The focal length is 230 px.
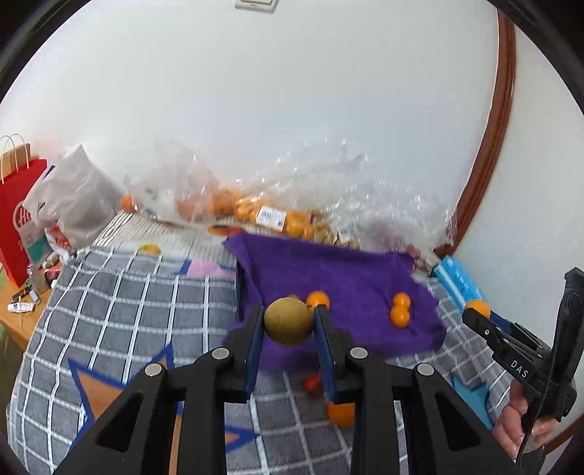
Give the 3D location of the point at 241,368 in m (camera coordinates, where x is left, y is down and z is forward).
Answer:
(0.017, 0.041, 0.072)

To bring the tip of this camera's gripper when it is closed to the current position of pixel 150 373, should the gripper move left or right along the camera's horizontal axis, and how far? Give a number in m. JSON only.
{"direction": "left", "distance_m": 0.049}

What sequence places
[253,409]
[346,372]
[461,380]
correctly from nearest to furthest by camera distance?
[346,372]
[253,409]
[461,380]

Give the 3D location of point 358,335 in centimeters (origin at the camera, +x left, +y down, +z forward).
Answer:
(-9.6, 11.3, 28.5)

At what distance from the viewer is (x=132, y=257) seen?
27.3 cm

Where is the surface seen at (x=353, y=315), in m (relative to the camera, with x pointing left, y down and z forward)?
(-0.096, 0.092, 0.316)

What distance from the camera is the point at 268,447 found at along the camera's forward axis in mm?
145

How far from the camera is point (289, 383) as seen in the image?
20.9cm

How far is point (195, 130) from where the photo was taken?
40.2 centimetres

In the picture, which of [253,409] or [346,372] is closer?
[346,372]

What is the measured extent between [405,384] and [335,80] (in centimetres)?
53.6

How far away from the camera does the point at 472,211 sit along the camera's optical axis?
1.887 ft

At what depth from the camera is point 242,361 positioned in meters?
0.075

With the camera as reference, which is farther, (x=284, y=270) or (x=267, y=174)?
(x=267, y=174)

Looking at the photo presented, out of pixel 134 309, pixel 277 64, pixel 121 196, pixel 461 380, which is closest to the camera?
pixel 134 309

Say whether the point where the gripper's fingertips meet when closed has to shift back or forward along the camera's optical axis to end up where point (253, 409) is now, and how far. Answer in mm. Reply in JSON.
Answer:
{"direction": "forward", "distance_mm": 45}

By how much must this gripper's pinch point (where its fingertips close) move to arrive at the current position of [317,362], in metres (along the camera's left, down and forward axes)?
(-0.031, 0.081, 0.089)

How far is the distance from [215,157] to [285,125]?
168mm

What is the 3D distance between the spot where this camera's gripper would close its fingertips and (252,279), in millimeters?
159

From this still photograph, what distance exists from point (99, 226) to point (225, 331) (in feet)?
1.373

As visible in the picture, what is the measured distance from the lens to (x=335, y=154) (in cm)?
40.1

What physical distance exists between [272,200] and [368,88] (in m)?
0.356

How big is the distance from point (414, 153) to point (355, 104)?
8.65 inches

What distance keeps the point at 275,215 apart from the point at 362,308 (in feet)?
0.793

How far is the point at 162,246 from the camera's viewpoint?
12.55 inches

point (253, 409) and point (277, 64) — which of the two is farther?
point (277, 64)

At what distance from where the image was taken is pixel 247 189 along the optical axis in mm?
438
